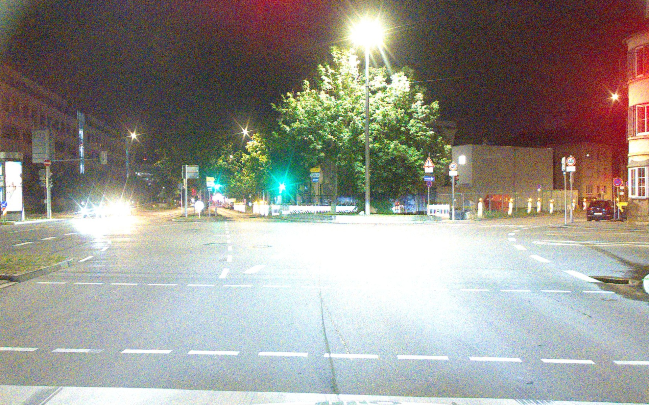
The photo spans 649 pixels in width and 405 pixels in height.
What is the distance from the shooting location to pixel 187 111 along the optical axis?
2325 inches

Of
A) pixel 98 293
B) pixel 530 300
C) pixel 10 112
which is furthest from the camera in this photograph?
pixel 10 112

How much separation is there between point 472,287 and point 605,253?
23.9ft

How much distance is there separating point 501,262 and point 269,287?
6393mm

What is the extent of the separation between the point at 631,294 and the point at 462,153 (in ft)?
221

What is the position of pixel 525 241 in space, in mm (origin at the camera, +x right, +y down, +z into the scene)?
(6662, 1373, 18607)

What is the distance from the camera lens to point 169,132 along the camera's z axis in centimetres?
5725

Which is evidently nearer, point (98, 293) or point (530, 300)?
point (530, 300)

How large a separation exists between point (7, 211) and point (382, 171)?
26751mm

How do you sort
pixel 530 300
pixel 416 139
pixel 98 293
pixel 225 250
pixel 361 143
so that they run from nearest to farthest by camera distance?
pixel 530 300 → pixel 98 293 → pixel 225 250 → pixel 416 139 → pixel 361 143

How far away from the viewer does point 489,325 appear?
678cm

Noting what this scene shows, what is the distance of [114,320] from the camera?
695 centimetres

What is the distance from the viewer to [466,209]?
5084cm

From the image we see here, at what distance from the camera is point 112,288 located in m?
9.49

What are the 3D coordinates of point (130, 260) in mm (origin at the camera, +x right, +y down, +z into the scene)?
(-5095, 1496, 13947)

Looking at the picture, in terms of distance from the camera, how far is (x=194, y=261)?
13.5 meters

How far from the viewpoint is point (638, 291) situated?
9282 mm

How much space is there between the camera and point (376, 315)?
722cm

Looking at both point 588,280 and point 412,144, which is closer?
point 588,280

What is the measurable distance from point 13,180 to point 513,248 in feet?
121

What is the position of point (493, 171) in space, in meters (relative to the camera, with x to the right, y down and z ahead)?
(22.52, -3.68, 75.25)

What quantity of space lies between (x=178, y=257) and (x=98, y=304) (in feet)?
21.9

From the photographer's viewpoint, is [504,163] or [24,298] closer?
[24,298]
